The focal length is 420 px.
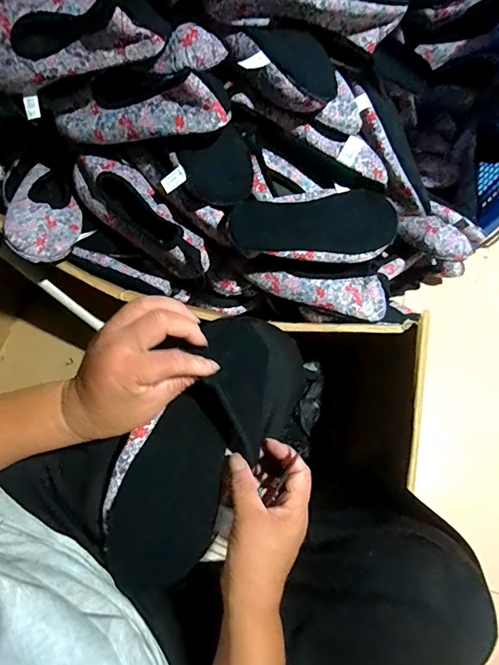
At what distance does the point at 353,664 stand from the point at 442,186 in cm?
84.3

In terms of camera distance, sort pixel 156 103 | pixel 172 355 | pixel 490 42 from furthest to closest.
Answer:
pixel 490 42
pixel 156 103
pixel 172 355

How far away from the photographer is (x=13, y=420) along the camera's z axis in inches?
13.08

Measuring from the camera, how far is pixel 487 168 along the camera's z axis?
0.905 metres

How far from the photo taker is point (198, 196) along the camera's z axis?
0.559m

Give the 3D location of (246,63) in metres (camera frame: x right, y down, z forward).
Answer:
(-0.005, -0.327, 0.513)

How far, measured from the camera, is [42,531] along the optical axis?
378mm

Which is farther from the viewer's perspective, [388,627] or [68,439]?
[388,627]

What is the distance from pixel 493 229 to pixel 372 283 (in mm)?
417

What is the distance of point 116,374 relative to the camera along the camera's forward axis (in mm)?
312

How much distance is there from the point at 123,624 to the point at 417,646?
0.826 feet

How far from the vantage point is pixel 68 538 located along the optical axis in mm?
384

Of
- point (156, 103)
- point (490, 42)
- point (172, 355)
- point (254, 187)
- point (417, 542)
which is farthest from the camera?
point (490, 42)

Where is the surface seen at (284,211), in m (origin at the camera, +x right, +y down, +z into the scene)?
(0.047, -0.164, 0.574)

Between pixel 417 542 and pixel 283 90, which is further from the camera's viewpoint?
pixel 283 90

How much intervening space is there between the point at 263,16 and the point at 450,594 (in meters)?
0.657

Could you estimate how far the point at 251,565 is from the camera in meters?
0.340

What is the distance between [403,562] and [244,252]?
1.287 feet

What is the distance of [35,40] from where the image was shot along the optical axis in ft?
1.592

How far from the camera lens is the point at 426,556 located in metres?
0.392

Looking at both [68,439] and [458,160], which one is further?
[458,160]

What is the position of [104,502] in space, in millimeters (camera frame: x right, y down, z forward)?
(-131, 153, 378)

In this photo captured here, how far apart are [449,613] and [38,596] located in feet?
1.105
